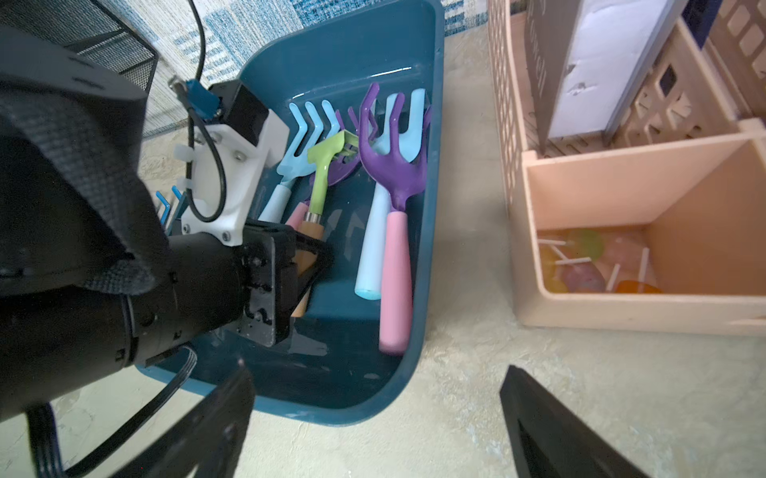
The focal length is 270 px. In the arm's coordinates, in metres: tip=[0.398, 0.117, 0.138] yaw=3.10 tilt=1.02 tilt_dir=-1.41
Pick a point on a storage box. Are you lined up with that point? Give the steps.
Storage box: at (687, 188)
Where the gripper would land if it went straight down: (431, 398)
Error right in the picture ≈ 0.151 m
Error up in the picture ≈ 0.087 m
Picture right, in the arm's axes = (cos(yaw), sin(yaw)) = (cos(3.10), sin(3.10)) = (-0.999, 0.042)
Picture up, in the arm's axes = (-sin(yaw), cos(yaw)) = (-0.042, -0.999)
Move = error right × picture right + error up × picture up = 0.151 × (-0.999, 0.042) + 0.087 × (-0.042, -0.999) = (-0.155, -0.081) m
Goal = tip + move = (0.398, 0.117) + (-0.155, -0.081) = (0.243, 0.036) m
Length of the move = √((-0.155)² + (-0.081)²) = 0.175 m
Lined up (within 0.02 m)? 0.175 ≥ 0.02, so no
